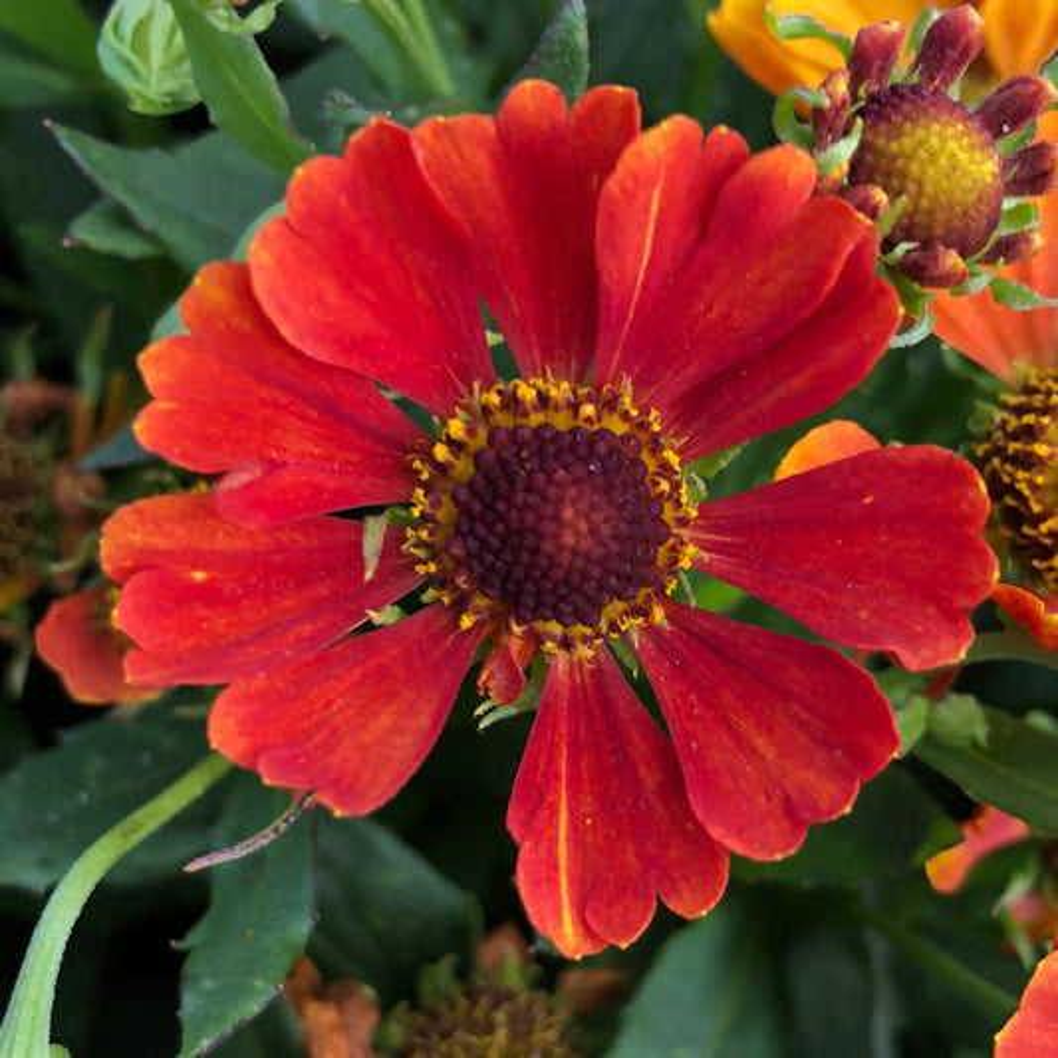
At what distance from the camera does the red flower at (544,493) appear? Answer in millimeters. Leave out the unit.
143
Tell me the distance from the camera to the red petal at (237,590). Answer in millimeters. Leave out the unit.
135
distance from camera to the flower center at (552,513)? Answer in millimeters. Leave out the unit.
142
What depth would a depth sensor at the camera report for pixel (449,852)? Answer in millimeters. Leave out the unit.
184
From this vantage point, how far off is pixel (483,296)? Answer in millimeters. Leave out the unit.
142
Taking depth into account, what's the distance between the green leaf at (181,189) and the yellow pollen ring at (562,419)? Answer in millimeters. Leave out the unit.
35
